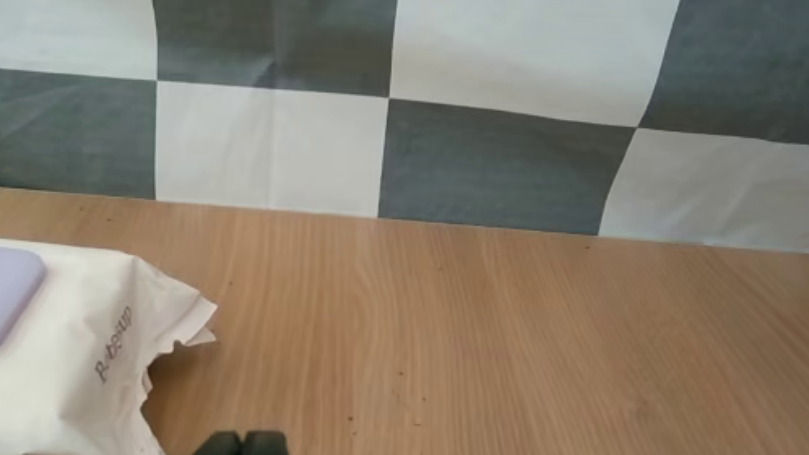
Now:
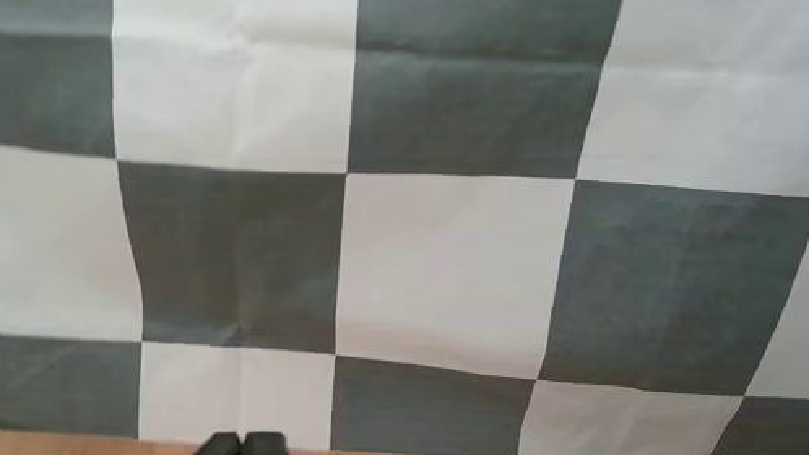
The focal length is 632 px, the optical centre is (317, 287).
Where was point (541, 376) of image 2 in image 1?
[644, 122]
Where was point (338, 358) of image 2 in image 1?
[392, 101]
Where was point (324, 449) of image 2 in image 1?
[370, 216]
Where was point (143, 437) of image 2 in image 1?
[161, 198]
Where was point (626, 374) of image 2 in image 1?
[753, 120]
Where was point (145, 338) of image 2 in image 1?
[161, 77]
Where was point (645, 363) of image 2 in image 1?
[782, 103]
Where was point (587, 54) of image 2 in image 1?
out of view
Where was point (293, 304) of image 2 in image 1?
[339, 24]
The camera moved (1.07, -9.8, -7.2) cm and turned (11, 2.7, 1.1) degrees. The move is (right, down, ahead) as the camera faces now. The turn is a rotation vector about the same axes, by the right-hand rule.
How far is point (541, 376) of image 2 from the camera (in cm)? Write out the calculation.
In image 1: (644, 122)
Lens distortion: small
Corrected for the turn = (644, 122) rotated by (-11, -2.7, -1.1) degrees = (596, 244)
Parallax in y = 244 − 376 = -132 px
Pixels from centre = 244 − 287 = -43 px
Depth = (focal length × move down − pixels from centre × move ahead) ÷ parallax = (632 × (-9.8) − (-43) × (-7.2)) ÷ (-132) = (-6193.6 − 309.6) ÷ (-132) = -6503.2 ÷ (-132) = 49.3 cm
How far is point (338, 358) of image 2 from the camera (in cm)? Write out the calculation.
In image 1: (392, 101)
Lens distortion: small
Corrected for the turn = (392, 101) rotated by (-11, -2.7, -1.1) degrees = (357, 227)
Parallax in y = 227 − 358 = -131 px
Pixels from centre = 227 − 287 = -60 px
Depth = (focal length × move down − pixels from centre × move ahead) ÷ parallax = (632 × (-9.8) − (-60) × (-7.2)) ÷ (-131) = (-6193.6 − 432) ÷ (-131) = -6625.6 ÷ (-131) = 50.6 cm
